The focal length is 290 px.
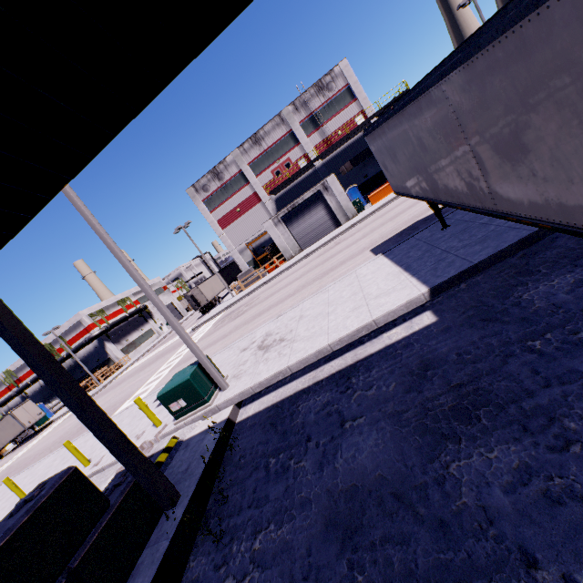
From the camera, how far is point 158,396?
341 inches

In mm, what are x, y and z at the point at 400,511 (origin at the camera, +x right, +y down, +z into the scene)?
(1360, 2748, 3641)

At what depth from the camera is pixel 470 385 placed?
14.8 ft

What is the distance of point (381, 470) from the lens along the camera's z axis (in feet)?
13.9

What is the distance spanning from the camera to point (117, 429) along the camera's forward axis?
547 cm

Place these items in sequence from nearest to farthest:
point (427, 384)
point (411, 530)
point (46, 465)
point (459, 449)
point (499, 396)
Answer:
1. point (411, 530)
2. point (459, 449)
3. point (499, 396)
4. point (427, 384)
5. point (46, 465)

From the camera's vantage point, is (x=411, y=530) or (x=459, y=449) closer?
(x=411, y=530)

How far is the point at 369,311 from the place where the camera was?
7449 millimetres

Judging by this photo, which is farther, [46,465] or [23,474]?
[23,474]

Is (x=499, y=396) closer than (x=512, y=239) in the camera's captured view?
Yes

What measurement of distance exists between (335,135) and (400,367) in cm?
3623

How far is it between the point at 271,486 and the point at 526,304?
5.58 metres

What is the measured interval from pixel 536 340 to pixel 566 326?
428 millimetres

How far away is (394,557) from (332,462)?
1670 mm

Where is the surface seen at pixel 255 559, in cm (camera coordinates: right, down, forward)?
(-53, 392, 426)

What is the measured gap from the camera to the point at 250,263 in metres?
41.7

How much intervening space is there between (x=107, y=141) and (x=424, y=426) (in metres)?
6.18

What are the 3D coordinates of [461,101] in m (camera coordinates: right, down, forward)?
(2.62, -2.93, 4.50)

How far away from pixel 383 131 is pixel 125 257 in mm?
8471

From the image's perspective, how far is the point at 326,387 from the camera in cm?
670

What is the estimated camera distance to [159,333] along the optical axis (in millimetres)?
58375

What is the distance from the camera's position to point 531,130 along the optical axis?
3.55 metres

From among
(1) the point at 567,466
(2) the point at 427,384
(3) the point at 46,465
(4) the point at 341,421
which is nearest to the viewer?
(1) the point at 567,466
